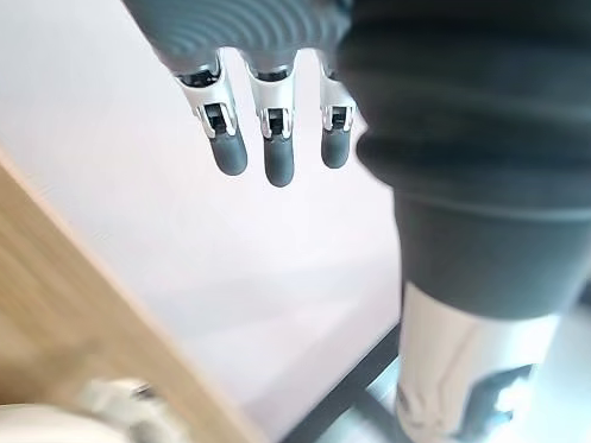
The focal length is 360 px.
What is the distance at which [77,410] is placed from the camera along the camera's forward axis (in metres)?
0.105

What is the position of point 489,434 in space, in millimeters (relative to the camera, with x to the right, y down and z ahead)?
(40, 44, 74)

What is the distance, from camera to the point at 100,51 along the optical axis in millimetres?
147

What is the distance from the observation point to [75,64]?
14.3cm

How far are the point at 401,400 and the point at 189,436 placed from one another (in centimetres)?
10.5

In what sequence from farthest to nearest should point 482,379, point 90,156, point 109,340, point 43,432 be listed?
point 90,156 > point 109,340 > point 43,432 > point 482,379

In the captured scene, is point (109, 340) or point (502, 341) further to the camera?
point (109, 340)

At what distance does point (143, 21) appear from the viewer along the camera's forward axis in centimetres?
7.3

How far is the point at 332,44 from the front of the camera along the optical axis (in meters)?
0.065

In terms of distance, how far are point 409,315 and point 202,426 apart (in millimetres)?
117

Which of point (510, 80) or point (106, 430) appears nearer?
point (510, 80)

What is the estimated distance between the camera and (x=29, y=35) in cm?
13.4

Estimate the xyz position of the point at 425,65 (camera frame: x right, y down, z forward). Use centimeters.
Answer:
(1.8, -2.1, 5.0)

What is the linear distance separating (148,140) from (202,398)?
4.50 inches

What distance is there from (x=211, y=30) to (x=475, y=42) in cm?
4.9

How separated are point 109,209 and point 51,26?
7.3 centimetres

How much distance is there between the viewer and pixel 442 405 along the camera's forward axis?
74 mm

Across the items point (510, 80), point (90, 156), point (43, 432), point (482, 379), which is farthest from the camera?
point (90, 156)

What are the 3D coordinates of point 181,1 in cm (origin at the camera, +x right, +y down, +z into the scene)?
(-2.0, -3.9, 6.6)

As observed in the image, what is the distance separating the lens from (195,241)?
7.52 inches

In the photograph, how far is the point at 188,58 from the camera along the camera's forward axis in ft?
0.273

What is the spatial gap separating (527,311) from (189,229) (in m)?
0.158
